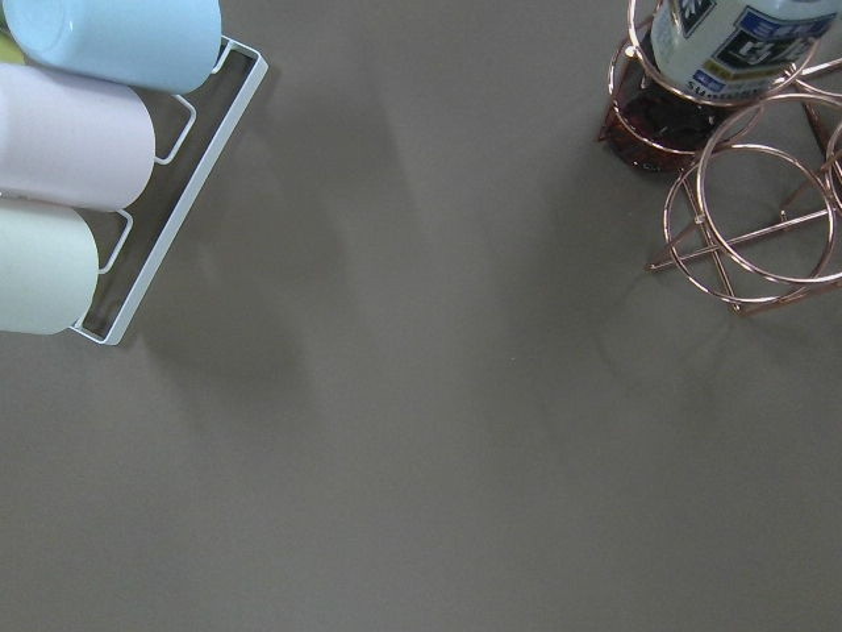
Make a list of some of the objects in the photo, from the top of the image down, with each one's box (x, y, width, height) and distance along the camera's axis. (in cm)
1. light blue cup: [3, 0, 218, 93], 32.9 cm
2. copper wire rack: [600, 0, 242, 315], 38.1 cm
3. glass bottle: [603, 0, 239, 171], 25.1 cm
4. white metal cup rack: [71, 37, 197, 308], 42.8 cm
5. white cup: [0, 63, 155, 148], 30.9 cm
6. white cup: [0, 199, 99, 135], 32.4 cm

